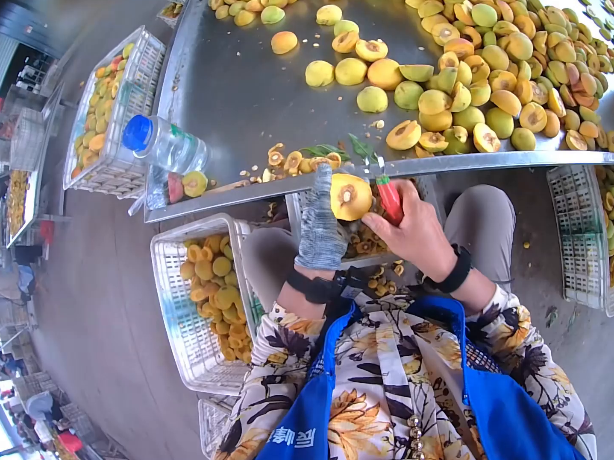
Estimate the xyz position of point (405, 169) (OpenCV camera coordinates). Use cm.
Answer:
(15.6, -9.8, 39.1)

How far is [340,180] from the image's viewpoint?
0.34 m

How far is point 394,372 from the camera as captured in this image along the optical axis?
0.22m

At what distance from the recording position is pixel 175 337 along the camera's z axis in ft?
2.40

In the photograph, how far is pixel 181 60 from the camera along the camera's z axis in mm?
618

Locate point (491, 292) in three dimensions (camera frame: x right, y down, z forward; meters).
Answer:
(0.223, 0.076, 0.256)

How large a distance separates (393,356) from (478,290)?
128mm

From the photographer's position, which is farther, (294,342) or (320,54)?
(320,54)

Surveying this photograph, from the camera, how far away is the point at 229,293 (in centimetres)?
80.6

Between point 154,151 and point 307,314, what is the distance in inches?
19.89

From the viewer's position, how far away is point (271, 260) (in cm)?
43.5

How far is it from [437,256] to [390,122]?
300 millimetres

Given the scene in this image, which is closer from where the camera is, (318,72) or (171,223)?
(318,72)

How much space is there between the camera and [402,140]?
395mm

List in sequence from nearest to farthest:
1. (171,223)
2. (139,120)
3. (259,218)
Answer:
(139,120), (259,218), (171,223)

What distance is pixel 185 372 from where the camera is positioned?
0.72 m

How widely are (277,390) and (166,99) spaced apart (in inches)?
28.90

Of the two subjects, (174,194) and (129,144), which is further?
(174,194)

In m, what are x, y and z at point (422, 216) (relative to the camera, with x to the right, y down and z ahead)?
(0.129, -0.016, 0.275)

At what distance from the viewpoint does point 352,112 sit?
0.47 metres

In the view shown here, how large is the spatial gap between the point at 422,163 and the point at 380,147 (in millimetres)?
99

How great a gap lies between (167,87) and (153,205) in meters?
0.35

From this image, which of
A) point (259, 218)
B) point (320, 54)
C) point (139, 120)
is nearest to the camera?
point (139, 120)
